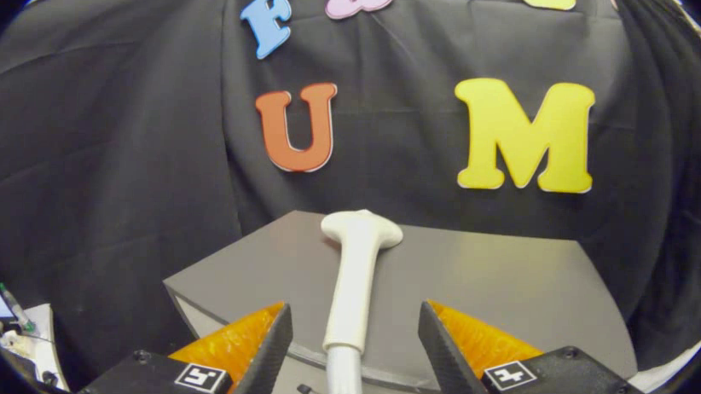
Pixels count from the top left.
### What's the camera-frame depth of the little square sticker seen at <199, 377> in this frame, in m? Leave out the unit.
0.061

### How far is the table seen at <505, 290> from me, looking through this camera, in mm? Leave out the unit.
255

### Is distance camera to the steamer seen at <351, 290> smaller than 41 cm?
Yep.

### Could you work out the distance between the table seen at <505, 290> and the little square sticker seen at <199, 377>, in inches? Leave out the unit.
11.9

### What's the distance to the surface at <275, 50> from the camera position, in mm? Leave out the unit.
795

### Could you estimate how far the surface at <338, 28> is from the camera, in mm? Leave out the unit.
674

